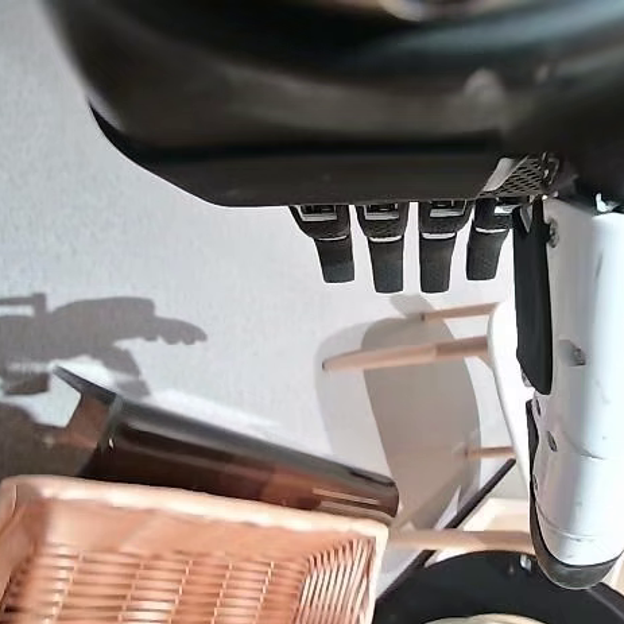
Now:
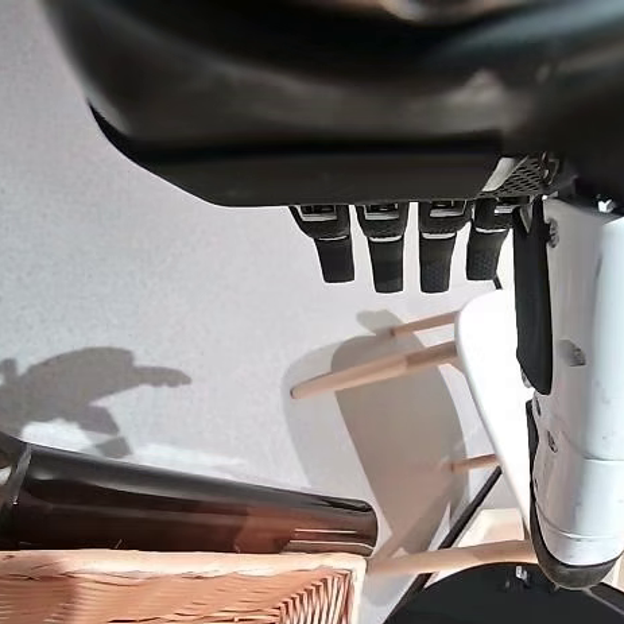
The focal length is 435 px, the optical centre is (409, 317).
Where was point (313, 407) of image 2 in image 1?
[341, 381]
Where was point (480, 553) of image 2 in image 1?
[485, 538]
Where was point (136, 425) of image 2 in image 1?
[182, 379]
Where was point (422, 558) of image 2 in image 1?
[429, 535]
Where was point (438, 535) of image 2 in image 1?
[445, 516]
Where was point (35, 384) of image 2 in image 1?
[100, 333]
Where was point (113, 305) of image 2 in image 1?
[171, 266]
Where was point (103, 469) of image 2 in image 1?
[175, 421]
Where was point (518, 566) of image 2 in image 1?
[522, 555]
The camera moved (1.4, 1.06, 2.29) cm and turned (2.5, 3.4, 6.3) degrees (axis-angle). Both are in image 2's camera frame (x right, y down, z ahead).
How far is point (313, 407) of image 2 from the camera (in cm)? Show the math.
Same point in image 1: (341, 381)
Lens distortion: small
Without the rotation = (341, 381) rotated by (-2.5, -3.4, -6.3) degrees = (322, 410)
Shift in x = 322 - 313 = 9 px, too small to triangulate
Estimated depth ~ 79.8 cm
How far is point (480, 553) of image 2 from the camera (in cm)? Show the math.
Same point in image 1: (485, 538)
Lens distortion: small
Without the rotation = (485, 538) rotated by (-2.5, -3.4, -6.3) degrees = (485, 551)
Shift in x = 485 - 480 = 5 px, too small to triangulate
Estimated depth ~ 62.2 cm
